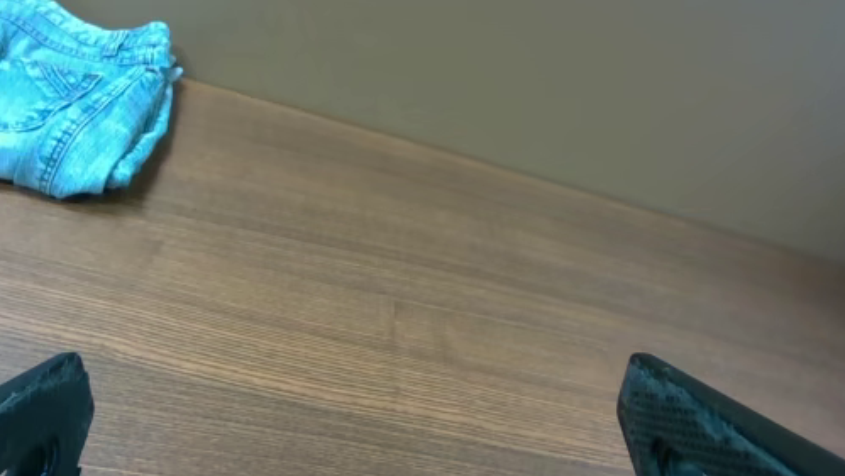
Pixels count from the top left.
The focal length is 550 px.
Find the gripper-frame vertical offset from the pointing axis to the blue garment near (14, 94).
4.7 cm down

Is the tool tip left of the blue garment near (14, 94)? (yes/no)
No

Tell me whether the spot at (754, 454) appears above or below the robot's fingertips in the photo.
Below

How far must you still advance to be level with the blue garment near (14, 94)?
Roughly 33.9 cm

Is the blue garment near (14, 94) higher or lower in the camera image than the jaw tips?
Higher

